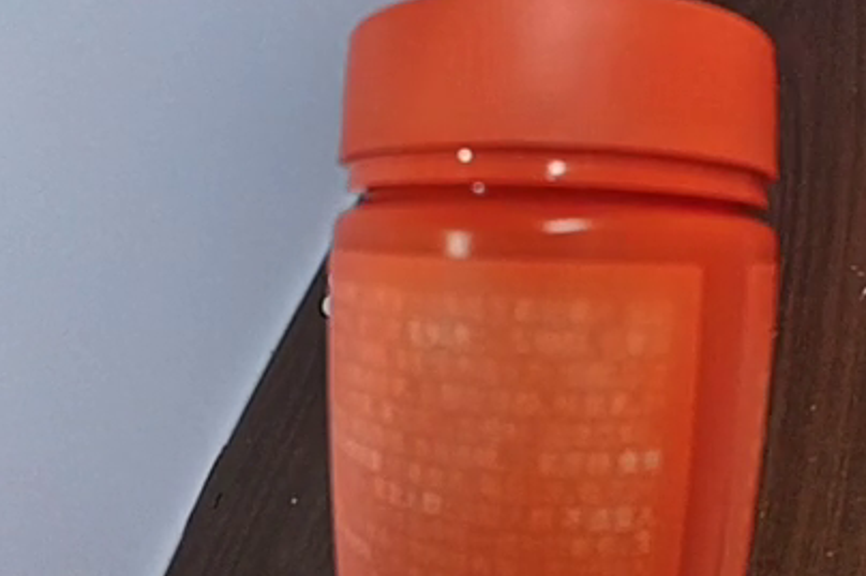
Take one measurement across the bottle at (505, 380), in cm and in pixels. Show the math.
True size ≈ 4.6 cm
Edge pixels: (329, 380), (770, 380)
Size in pixels = 770 - 329 = 441 px
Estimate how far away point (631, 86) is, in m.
0.061
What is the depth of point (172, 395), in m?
0.586
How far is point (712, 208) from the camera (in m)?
0.067
